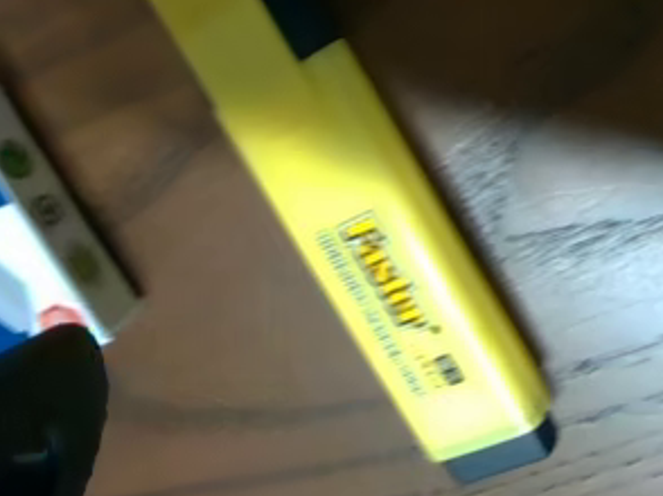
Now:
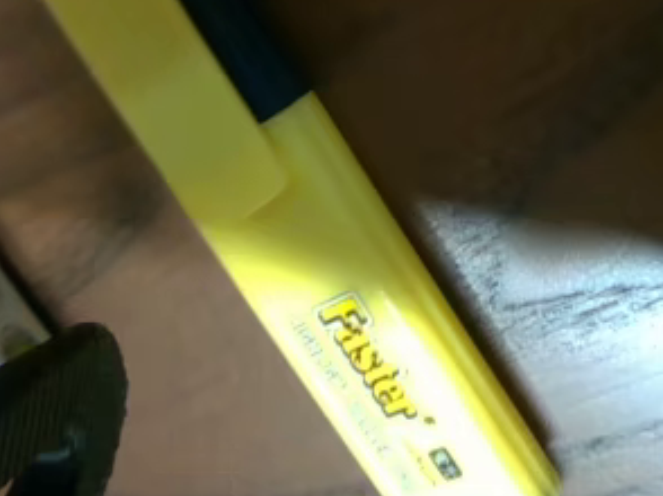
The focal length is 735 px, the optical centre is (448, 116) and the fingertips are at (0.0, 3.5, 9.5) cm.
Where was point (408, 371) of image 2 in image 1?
[419, 286]
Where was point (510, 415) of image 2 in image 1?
[510, 335]
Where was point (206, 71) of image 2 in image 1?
[255, 14]
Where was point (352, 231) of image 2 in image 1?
[376, 164]
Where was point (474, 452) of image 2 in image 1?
[475, 360]
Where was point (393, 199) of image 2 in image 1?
[413, 138]
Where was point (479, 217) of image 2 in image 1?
[487, 155]
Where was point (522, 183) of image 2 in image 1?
[524, 128]
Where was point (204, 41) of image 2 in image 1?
out of view
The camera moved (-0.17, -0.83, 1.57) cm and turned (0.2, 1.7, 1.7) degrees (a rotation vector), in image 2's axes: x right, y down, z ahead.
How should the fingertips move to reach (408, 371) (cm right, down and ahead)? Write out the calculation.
In image 1: (419, 286)
Lens distortion: small
Corrected for the turn = (419, 286) rotated by (-0.2, -1.7, -1.7) degrees = (402, 290)
Parallax in y = 290 - 371 = -81 px
Pixels from centre = 290 - 116 = 174 px
Depth = (focal length · move down - pixels from centre · move ahead) / parallax = (735 · (-0.83) - 174 · 1.57) / (-81) = (-610.05 - 273.18) / (-81) = -883.23 / (-81) = 10.9 cm
Right of the camera = (x - centre x) · depth / focal length = (408 - 448) · 10.9 / 735 = -0.6 cm
Down from the camera = (y - centre y) · depth / focal length = (371 - 116) · 10.9 / 735 = 3.8 cm
From the fingertips = (right, down, depth) - fingertips = (-0.6, 3.8, 10.9) - (0.0, 3.5, 9.5) = (-0.6, 0.3, 1.4) cm
Would the fingertips close on that exact spot? maybe
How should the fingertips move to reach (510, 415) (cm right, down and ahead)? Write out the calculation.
In image 1: (510, 335)
Lens distortion: small
Corrected for the turn = (510, 335) rotated by (-0.2, -1.7, -1.7) degrees = (495, 336)
Parallax in y = 336 - 415 = -79 px
Pixels from centre = 336 - 116 = 220 px
Depth = (focal length · move down - pixels from centre · move ahead) / parallax = (735 · (-0.83) - 220 · 1.57) / (-79) = (-610.05 - 345.4) / (-79) = -955.45 / (-79) = 12.1 cm
Right of the camera = (x - centre x) · depth / focal length = (510 - 448) · 12.1 / 735 = 1.0 cm
Down from the camera = (y - centre y) · depth / focal length = (415 - 116) · 12.1 / 735 = 4.9 cm
From the fingertips = (right, down, depth) - fingertips = (1.0, 4.9, 12.1) - (0.0, 3.5, 9.5) = (1.0, 1.4, 2.6) cm
Would the fingertips close on that exact spot? no
